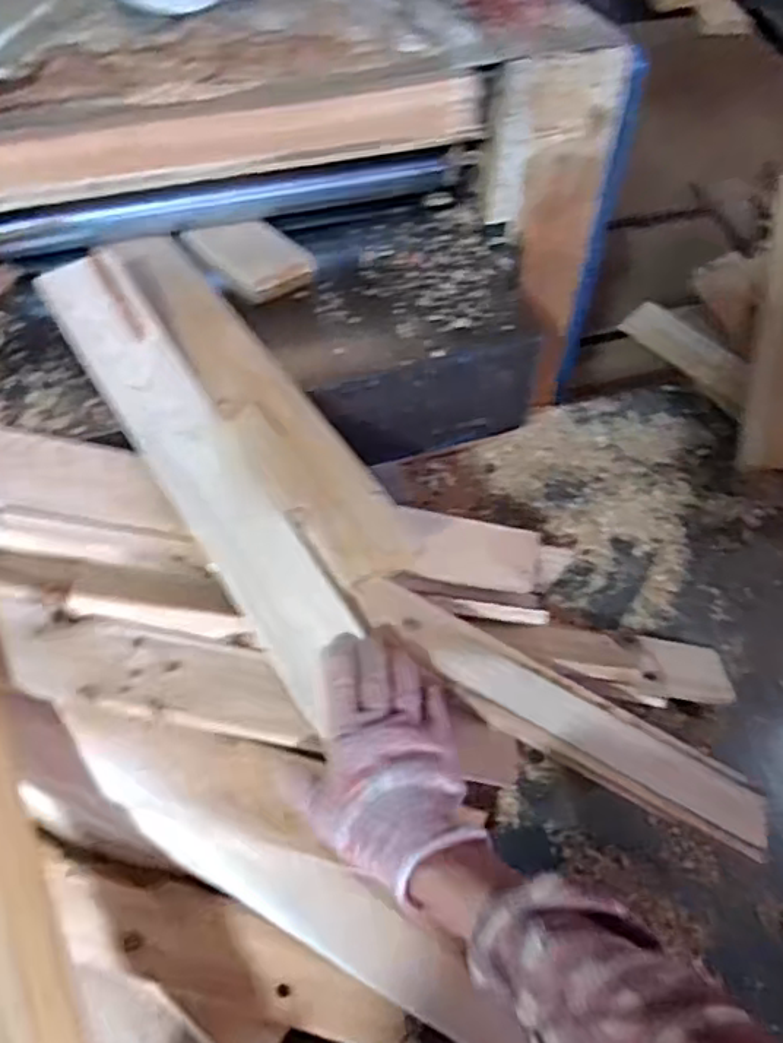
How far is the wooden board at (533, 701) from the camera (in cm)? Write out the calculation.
Opposite edges: (357, 608), (768, 832)
Real span ≈ 38.4 cm
Apparent span = √((768 − 357)² + (832 − 608)²) = 468 px
Focal length ≈ 830 px
Distance = focal length × real span / apparent span = 830 × 38.4 / 468 = 68.1 cm
